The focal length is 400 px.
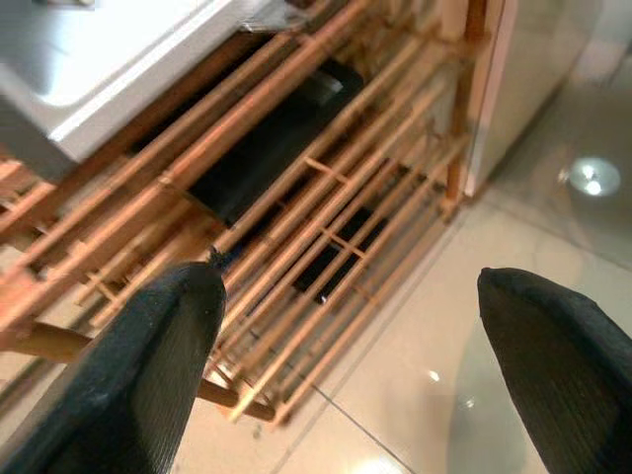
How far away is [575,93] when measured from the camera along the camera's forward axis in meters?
0.926

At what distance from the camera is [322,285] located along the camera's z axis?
597 mm

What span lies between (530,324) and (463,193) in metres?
0.809

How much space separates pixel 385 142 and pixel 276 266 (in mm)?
186

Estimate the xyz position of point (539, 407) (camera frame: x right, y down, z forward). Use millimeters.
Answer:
(43, 33, 79)

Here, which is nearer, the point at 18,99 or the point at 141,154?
the point at 18,99

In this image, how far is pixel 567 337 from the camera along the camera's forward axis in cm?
6.8

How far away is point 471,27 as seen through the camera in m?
0.492

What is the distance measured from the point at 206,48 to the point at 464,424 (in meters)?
0.703

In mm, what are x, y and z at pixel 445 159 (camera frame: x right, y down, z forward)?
(209, -136, 665)

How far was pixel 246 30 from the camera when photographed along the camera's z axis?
0.275m

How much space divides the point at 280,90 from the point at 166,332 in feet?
0.831

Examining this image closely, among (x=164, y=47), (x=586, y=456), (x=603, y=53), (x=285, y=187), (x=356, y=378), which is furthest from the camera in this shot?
(x=603, y=53)

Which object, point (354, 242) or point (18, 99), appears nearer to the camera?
point (18, 99)

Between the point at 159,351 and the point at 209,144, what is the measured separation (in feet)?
0.725

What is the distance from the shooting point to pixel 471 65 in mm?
545

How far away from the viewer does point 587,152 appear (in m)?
0.871

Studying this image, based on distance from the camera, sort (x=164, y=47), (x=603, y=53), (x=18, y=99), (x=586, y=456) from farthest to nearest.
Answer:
1. (x=603, y=53)
2. (x=164, y=47)
3. (x=18, y=99)
4. (x=586, y=456)

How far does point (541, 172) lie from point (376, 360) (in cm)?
54.9

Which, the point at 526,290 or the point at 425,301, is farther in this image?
the point at 425,301

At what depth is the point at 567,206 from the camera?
2.747 ft

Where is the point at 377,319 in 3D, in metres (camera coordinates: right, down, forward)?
(0.115, 0.158, 0.805)

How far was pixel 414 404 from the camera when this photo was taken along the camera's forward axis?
0.726 meters
